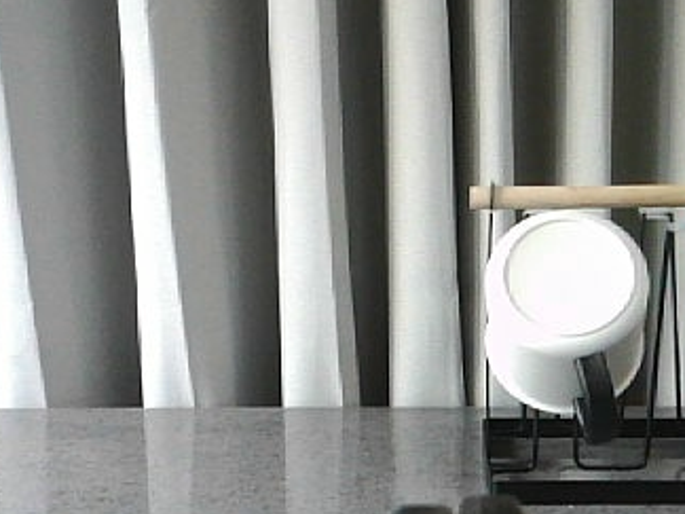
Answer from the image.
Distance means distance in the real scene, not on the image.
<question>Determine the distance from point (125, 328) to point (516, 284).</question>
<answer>approx 410 mm</answer>
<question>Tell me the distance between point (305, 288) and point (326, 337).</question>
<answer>roughly 40 mm</answer>
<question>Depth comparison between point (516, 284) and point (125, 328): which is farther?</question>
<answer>It would be point (125, 328).</answer>
